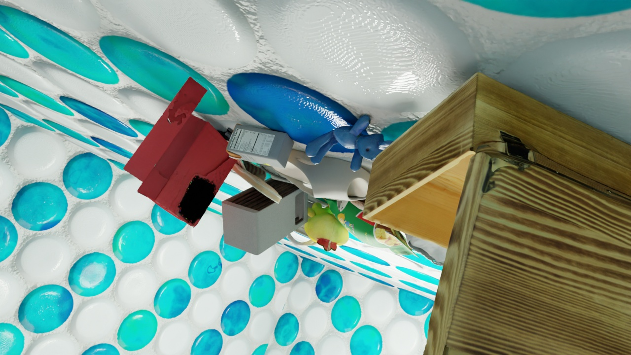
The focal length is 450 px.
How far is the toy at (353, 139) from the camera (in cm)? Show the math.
Edges: (305, 152), (391, 141)
Physical span ≈ 14.1 cm
Apparent span = sqrt((391 - 305)^2 + (152 - 141)^2) = 87 px
Depth = focal length * physical span / apparent span = 450 * 14.1 / 87 = 72.9 cm
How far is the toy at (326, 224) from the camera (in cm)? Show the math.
Edges: (311, 205), (344, 244)
Physical span ≈ 14.9 cm
Apparent span = sqrt((344 - 311)^2 + (244 - 205)^2) = 51 px
Depth = focal length * physical span / apparent span = 450 * 14.9 / 51 = 131.5 cm
